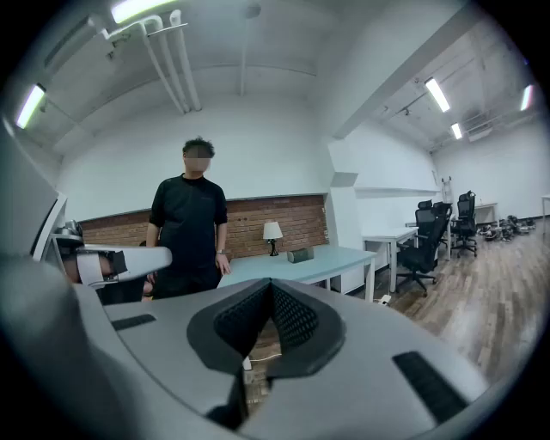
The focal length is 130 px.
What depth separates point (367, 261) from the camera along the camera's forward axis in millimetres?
856

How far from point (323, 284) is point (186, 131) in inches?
108.18

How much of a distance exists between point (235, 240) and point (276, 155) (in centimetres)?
112.0

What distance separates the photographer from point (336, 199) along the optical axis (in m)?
1.543

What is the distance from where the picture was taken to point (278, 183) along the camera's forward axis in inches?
57.83

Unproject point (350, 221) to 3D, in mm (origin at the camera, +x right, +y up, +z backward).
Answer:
(993, -64, -1552)

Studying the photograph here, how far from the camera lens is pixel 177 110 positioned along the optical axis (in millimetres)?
1300

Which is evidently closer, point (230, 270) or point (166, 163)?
point (230, 270)

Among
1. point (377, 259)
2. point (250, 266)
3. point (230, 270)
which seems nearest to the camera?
point (230, 270)

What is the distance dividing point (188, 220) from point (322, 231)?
1.521m

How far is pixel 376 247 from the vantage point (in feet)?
6.178

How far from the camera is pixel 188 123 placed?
132.0cm

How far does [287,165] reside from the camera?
4.982ft

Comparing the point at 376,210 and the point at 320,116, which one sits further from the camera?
the point at 376,210

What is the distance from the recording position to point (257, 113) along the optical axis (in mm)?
1524

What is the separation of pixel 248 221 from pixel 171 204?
0.858 meters

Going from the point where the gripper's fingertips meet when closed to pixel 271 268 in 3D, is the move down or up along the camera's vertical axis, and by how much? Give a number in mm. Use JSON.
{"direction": "down", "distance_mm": 353}

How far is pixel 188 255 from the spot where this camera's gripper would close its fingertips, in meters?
0.914

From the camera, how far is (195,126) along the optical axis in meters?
1.336

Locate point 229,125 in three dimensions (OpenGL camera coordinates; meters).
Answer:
(-0.571, 1.181, -1.428)

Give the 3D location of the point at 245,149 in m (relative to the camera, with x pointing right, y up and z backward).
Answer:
(-0.343, 0.794, -1.433)

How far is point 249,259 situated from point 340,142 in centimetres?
184.6

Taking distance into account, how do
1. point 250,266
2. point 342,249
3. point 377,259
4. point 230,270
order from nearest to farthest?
1. point 230,270
2. point 250,266
3. point 342,249
4. point 377,259

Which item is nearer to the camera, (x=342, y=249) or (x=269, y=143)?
(x=342, y=249)

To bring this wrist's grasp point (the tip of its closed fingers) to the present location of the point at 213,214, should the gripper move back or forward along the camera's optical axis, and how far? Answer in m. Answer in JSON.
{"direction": "forward", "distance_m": 0.827}

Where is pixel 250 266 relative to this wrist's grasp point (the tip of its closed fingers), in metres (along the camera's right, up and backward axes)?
(-0.196, -0.382, -0.958)

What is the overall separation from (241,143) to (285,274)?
148.6 centimetres
